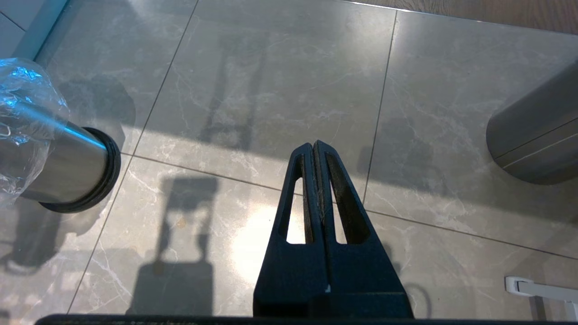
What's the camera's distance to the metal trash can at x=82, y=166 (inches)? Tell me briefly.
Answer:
Around 25.1 in.
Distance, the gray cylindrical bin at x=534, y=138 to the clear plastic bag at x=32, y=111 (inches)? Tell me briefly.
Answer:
About 37.6 in, straight-line.
